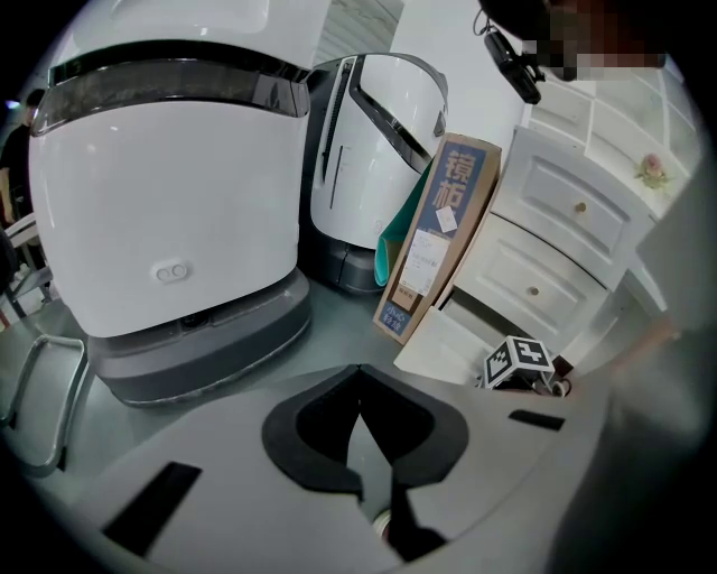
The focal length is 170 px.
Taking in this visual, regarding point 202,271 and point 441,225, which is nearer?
point 202,271

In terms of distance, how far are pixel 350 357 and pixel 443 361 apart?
30.2 centimetres

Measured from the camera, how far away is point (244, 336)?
308 millimetres

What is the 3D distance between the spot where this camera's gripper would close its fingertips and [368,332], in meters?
0.549

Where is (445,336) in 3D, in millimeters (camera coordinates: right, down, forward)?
(194, 113, 340)

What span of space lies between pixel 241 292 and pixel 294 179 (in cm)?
25.2

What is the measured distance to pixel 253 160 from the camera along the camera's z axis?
0.199 m

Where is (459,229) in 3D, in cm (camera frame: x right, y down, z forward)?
(26.2, -14.5, 38.2)

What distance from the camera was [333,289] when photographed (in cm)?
79.8

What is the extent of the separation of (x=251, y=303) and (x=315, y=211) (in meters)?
0.481

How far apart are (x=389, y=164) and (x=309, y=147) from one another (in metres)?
0.359

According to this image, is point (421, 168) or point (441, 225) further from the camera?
point (421, 168)

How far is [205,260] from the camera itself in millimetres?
217

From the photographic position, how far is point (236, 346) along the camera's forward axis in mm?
300

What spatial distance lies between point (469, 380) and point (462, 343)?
93 millimetres

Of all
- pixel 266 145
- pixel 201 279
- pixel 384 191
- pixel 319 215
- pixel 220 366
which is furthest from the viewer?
pixel 319 215

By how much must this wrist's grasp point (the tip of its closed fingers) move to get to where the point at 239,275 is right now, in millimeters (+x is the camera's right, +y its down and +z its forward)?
(-229, -73, 171)

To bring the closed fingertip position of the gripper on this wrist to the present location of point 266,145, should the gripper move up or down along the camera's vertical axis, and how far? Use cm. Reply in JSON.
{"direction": "up", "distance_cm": 27.2}

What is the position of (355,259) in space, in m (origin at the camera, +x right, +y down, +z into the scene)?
(-0.006, -0.105, 0.669)

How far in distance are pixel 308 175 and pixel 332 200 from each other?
0.174 m

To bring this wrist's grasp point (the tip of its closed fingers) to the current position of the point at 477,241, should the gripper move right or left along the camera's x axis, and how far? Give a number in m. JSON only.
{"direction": "right", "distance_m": 0.303}

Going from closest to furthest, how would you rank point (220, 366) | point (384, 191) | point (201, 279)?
1. point (201, 279)
2. point (220, 366)
3. point (384, 191)

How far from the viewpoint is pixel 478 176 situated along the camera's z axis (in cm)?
30.8

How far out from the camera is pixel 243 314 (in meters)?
0.323

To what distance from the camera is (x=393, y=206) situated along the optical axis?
57.5cm

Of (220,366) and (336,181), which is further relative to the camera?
(336,181)

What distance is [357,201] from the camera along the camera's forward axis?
57.4cm
